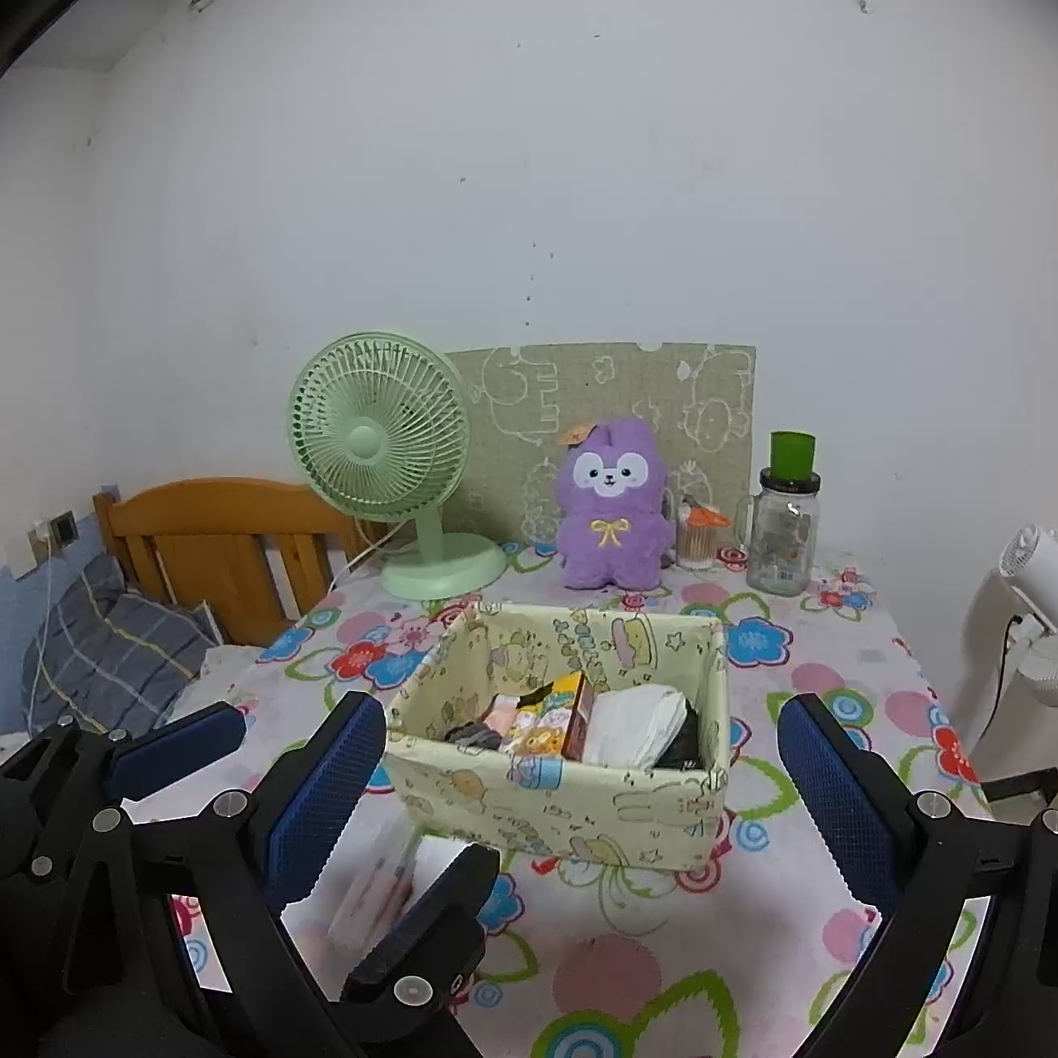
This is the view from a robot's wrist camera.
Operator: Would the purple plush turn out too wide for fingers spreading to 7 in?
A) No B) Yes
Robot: A
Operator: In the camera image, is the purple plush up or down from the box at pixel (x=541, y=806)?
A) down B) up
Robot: B
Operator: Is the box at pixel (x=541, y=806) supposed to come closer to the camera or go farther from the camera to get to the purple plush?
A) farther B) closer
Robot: A
